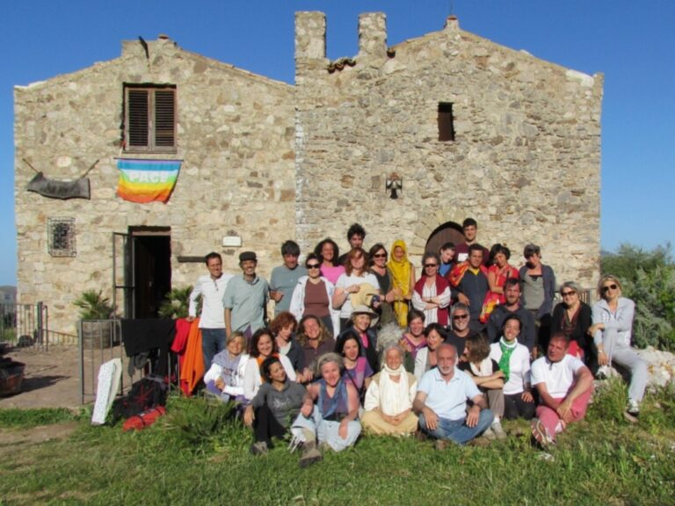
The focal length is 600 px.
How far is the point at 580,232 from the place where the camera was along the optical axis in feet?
34.3

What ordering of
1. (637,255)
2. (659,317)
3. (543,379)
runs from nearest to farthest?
1. (543,379)
2. (659,317)
3. (637,255)

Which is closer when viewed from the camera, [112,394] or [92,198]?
[112,394]

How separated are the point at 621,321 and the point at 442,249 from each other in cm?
207

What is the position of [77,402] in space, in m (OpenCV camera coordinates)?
(-2.91, 1.68, 6.68)

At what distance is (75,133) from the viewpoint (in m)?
10.6

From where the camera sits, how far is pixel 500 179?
10.4 meters

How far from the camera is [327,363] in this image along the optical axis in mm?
5285

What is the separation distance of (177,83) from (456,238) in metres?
5.67

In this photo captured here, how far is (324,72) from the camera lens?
34.0ft

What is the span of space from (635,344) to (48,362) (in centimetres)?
853

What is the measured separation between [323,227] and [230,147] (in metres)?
2.25

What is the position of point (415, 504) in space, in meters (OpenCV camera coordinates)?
(0.51, 1.65, 3.91)

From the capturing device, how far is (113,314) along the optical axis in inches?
397

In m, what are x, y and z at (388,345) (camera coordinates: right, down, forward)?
(0.49, 0.91, 5.85)

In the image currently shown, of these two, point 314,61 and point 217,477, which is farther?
point 314,61

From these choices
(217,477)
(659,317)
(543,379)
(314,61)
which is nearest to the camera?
(217,477)

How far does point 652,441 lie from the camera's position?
5.09 metres

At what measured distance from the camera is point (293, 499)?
157 inches

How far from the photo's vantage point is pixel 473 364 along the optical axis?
5688 millimetres

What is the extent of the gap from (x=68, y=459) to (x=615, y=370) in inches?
209

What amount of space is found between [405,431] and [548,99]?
745cm

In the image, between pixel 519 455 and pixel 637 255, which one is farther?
pixel 637 255
